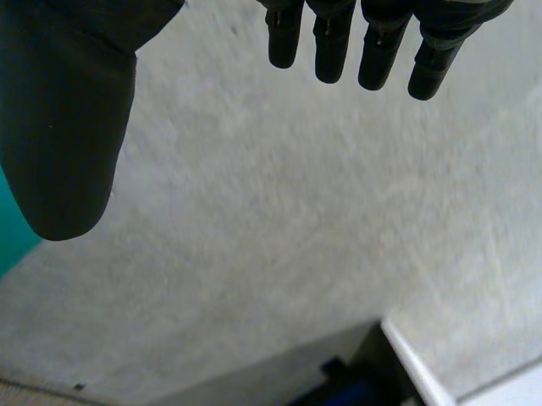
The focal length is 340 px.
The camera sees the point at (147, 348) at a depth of 87.0 centimeters.
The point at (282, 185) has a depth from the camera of 66.7 centimeters.
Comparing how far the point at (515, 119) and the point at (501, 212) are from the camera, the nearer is the point at (515, 119).
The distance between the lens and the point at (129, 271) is 70.7 centimeters.
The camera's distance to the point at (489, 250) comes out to 96.1 centimeters.
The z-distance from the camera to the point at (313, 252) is 80.0 centimeters.
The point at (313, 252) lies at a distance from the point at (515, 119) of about 52.1 centimeters.
